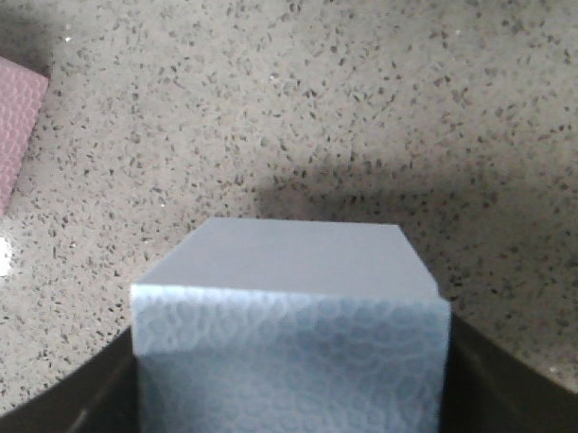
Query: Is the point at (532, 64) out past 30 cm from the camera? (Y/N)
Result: N.
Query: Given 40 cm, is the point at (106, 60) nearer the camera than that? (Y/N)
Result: Y.
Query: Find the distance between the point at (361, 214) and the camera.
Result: Roughly 16.3 cm.
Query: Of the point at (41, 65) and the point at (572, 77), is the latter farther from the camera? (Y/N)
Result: N.
